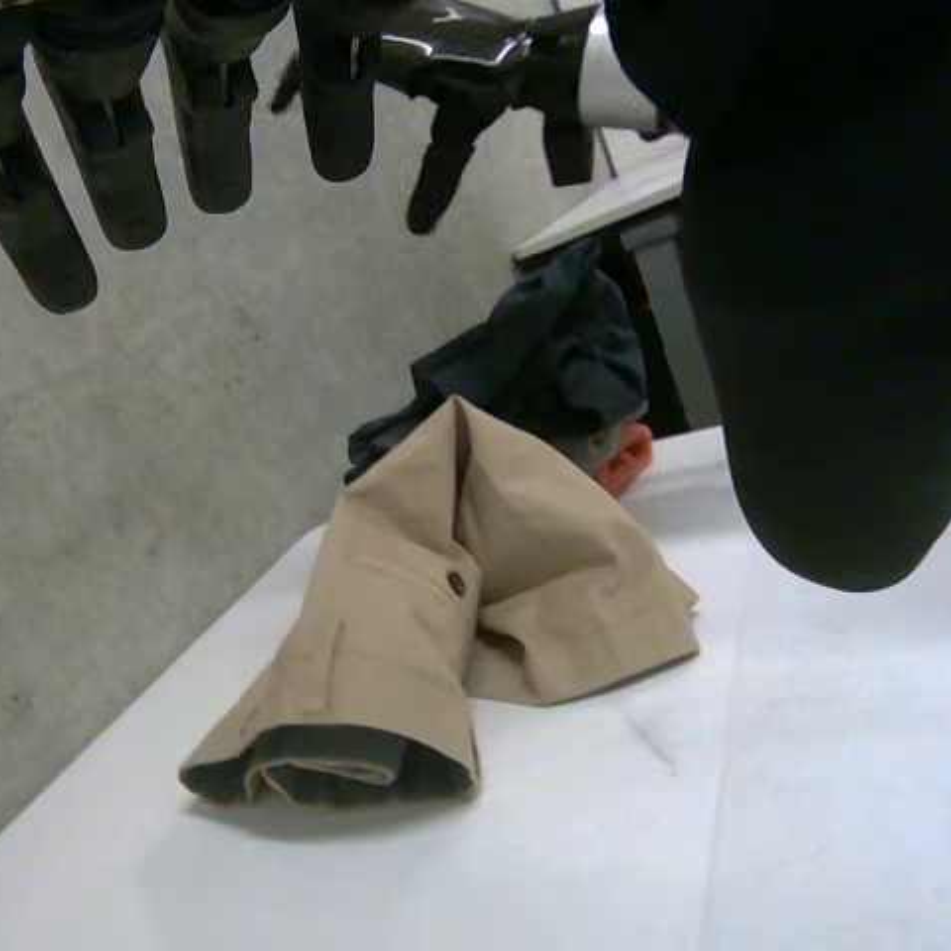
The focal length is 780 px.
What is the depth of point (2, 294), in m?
0.720
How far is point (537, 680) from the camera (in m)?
0.469
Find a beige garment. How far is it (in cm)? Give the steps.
Pixel: (482, 573)
Edge pixels: (269, 788), (609, 495)
Size in the image = √((609 − 269)² + (788 − 495)²) = 449 px
Real size ≈ 27.6 cm
Distance from the camera = focal length × real size / size in the image = 780 × 27.6 / 449 = 47.9 cm
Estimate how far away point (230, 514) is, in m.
0.896
